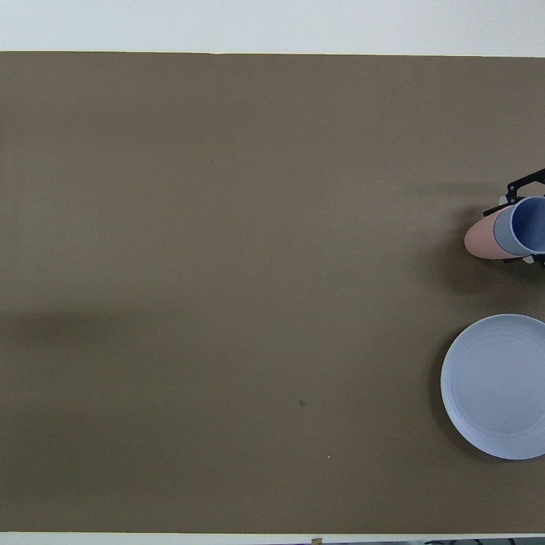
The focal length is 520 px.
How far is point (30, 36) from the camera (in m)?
0.91
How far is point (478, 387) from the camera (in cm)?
83.3
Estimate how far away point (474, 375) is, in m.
0.84
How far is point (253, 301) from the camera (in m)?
0.85
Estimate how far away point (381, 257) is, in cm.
86.4
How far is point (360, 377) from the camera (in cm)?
84.1
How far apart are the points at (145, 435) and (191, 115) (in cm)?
54.0
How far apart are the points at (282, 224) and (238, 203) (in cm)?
8.1
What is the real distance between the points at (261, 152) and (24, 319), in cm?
48.4
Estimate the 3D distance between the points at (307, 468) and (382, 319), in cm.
26.8
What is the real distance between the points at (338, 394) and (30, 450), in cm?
50.1
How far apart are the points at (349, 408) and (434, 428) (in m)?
0.14
